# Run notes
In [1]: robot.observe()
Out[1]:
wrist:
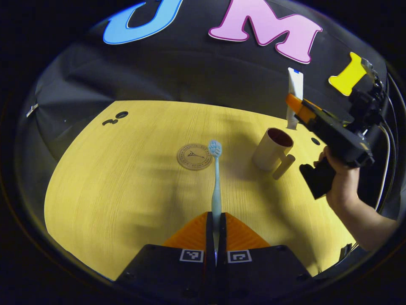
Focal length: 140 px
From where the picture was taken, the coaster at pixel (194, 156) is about 34.3 centimeters away.
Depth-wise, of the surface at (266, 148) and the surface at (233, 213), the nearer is the surface at (233, 213).
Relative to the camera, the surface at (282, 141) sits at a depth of 31.6 centimeters.
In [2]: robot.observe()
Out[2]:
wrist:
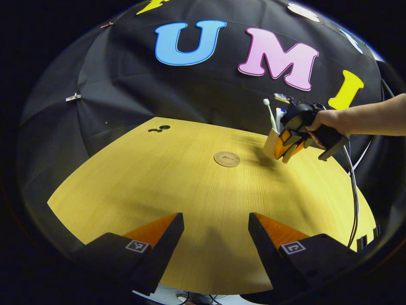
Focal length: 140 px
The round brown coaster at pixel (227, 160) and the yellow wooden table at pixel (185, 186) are 18.5 centimeters apart.
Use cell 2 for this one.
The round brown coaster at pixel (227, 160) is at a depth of 44.1 centimeters.
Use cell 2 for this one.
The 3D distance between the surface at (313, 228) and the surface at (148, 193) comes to 41.5 centimeters.
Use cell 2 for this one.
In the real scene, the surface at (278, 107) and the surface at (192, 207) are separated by 59.7 centimeters, point to point.
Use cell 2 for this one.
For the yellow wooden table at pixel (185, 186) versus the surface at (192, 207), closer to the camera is the surface at (192, 207).
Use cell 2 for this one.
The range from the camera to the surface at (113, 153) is 40.3 centimeters.
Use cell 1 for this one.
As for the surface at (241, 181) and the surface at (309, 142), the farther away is the surface at (309, 142).
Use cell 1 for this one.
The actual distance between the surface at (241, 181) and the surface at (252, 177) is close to 3.8 centimeters.
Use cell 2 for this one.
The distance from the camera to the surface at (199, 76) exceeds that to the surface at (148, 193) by 22.9 centimeters.
